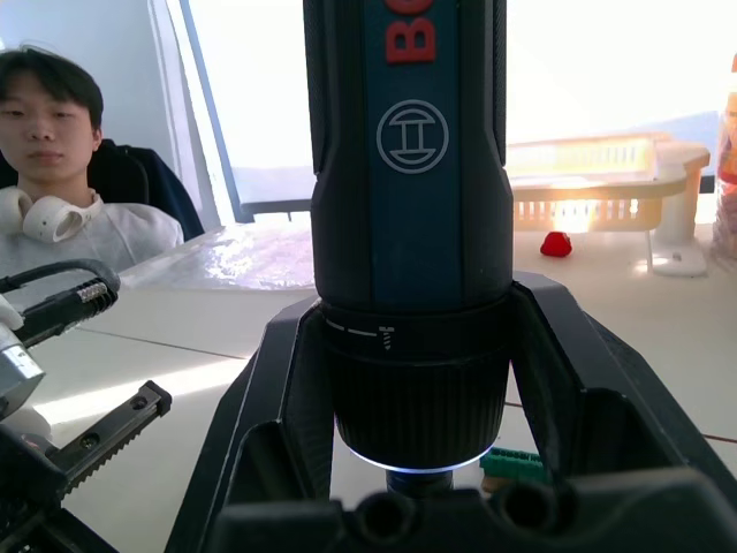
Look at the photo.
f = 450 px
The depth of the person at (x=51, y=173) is 0.786 m.
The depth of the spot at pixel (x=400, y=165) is 0.071 m.
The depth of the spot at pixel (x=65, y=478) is 0.126 m.
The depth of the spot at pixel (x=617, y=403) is 0.060 m.
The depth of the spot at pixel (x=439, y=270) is 0.074 m.
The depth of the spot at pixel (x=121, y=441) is 0.150 m.
